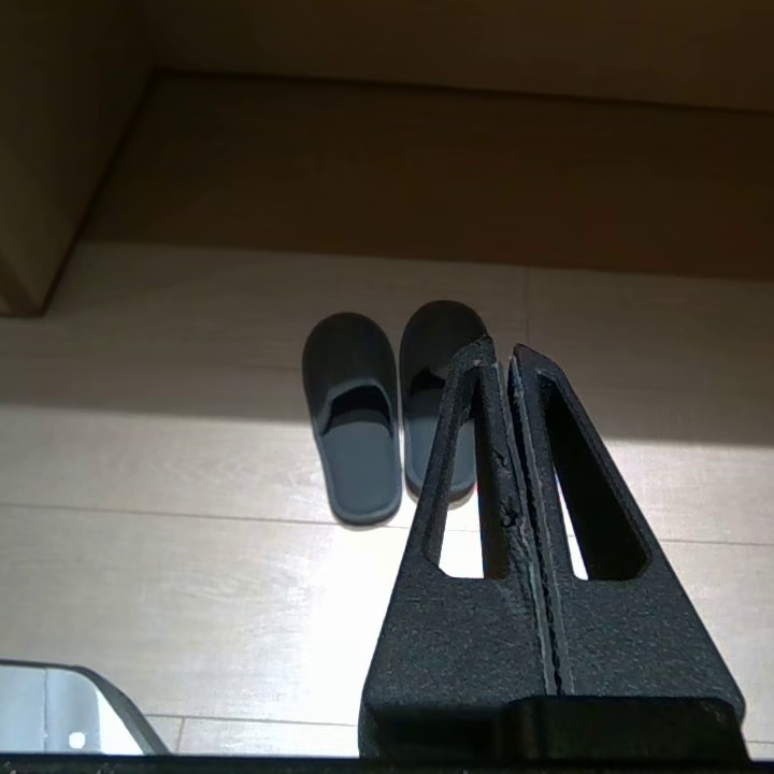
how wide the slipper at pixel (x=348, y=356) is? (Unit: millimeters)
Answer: 99 millimeters, roughly.
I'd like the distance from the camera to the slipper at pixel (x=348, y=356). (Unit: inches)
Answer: I'd say 31 inches.
